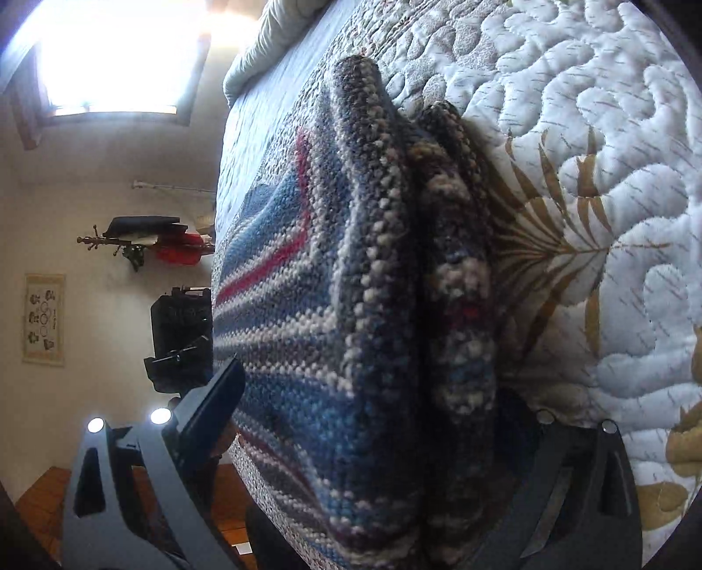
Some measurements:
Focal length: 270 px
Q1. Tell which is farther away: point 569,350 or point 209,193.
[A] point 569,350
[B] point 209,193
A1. [B] point 209,193

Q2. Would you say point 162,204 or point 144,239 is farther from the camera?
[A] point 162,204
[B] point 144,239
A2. [A] point 162,204

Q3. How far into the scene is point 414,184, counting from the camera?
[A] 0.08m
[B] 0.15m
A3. [A] 0.08m

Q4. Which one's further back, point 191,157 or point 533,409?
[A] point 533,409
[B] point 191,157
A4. [B] point 191,157

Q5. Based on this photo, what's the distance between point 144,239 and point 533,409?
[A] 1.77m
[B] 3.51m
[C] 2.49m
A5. [C] 2.49m

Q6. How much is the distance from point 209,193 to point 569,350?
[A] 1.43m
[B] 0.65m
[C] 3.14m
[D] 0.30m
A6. [C] 3.14m

